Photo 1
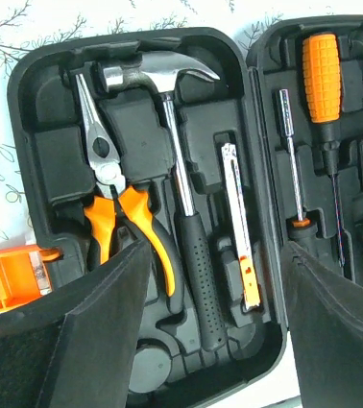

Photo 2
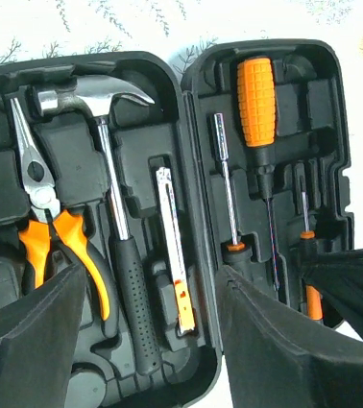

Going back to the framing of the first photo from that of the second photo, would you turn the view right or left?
left

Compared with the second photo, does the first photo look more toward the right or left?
left

